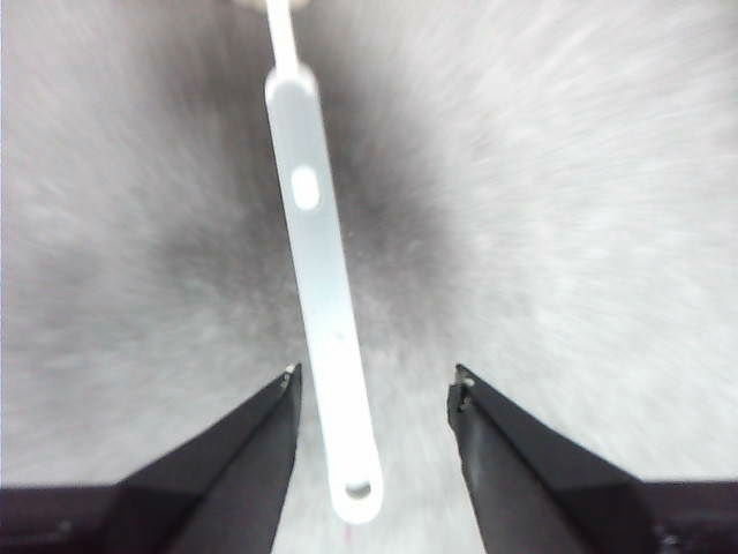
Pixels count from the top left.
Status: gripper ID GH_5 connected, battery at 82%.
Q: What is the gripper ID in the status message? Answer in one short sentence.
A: The gripper ID is GH_5.
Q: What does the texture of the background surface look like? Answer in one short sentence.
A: It looks soft and fuzzy, with blurry grey and white patches.
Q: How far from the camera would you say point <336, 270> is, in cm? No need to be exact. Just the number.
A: 19
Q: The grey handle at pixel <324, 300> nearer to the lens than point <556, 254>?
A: Yes.
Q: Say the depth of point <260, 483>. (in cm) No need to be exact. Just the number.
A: 10
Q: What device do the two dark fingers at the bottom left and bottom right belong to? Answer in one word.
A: Gripper
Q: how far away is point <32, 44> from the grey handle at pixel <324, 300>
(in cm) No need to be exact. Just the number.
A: 15
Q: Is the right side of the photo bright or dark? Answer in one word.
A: Bright
